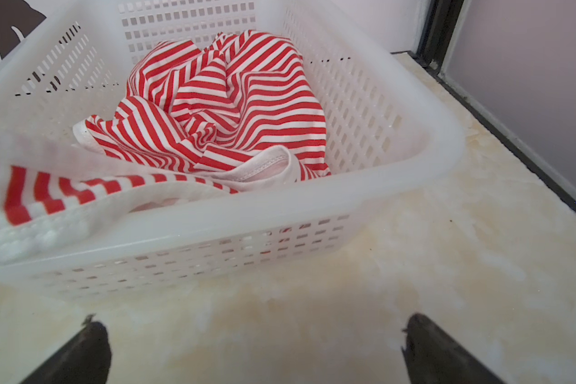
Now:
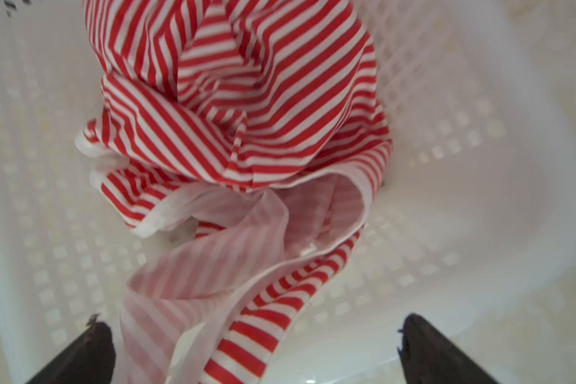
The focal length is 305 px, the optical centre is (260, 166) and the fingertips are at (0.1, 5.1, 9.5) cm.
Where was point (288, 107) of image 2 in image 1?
[249, 118]
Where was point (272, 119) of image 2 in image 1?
[234, 125]
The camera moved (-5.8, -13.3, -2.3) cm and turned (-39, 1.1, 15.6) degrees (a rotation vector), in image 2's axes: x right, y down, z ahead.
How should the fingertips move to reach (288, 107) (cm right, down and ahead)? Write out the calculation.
Match in image 1: (249, 118)
Lens distortion: small
Without the rotation = (249, 118) rotated by (39, -1.1, -15.6) degrees = (180, -159)
Parallax in y = -159 - 107 = -266 px
Pixels from centre = -159 - 166 = -325 px
Depth = (focal length * move down - pixels from centre * move ahead) / parallax = (305 * (-13.3) - (-325) * (-2.3)) / (-266) = (-4056.5 - 747.5) / (-266) = -4804 / (-266) = 18.1 cm
Right of the camera ≈ 1.7 cm
Down from the camera ≈ -3.2 cm
From the fingertips = (right, down, depth) - fingertips = (1.7, -3.2, 18.1) - (0.1, 5.1, 9.5) = (1.6, -8.3, 8.6) cm
Between the fingers? no
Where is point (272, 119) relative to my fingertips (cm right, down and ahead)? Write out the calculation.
Match in image 1: (234, 125)
Lens distortion: small
Without the rotation = (234, 125) rotated by (39, -1.1, -15.6) degrees = (164, -137)
Parallax in y = -137 - 119 = -256 px
Pixels from centre = -137 - 166 = -303 px
Depth = (focal length * move down - pixels from centre * move ahead) / parallax = (305 * (-13.3) - (-303) * (-2.3)) / (-256) = (-4056.5 - 696.9) / (-256) = -4753.4 / (-256) = 18.6 cm
Right of the camera ≈ 0.7 cm
Down from the camera ≈ -2.6 cm
From the fingertips = (right, down, depth) - fingertips = (0.7, -2.6, 18.6) - (0.1, 5.1, 9.5) = (0.6, -7.7, 9.1) cm
Between the fingers? no
